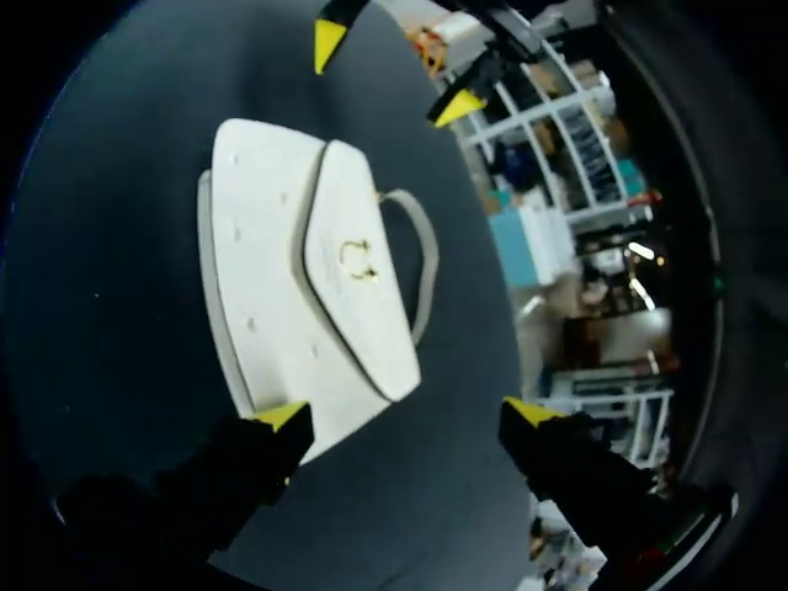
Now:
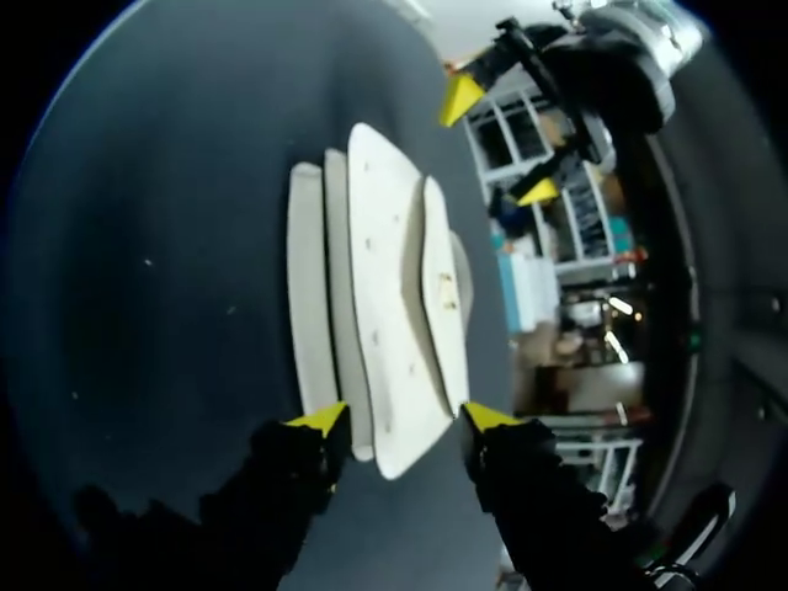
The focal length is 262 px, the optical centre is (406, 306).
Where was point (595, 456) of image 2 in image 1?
[628, 408]
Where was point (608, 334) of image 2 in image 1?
[633, 281]
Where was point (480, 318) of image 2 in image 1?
[464, 279]
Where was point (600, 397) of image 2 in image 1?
[631, 345]
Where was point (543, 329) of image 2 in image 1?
[566, 280]
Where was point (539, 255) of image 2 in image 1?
[550, 205]
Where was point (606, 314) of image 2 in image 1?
[628, 260]
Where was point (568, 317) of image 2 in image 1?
[591, 265]
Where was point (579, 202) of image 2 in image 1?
[584, 148]
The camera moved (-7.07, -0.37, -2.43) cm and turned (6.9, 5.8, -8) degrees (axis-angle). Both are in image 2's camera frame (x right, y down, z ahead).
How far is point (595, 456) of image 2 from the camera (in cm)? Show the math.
Same point in image 1: (628, 408)
Lens distortion: too large to triangulate
Depth ≈ 218.5 cm
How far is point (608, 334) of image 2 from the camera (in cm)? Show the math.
Same point in image 1: (633, 281)
Lens distortion: too large to triangulate
Depth ≈ 317.6 cm
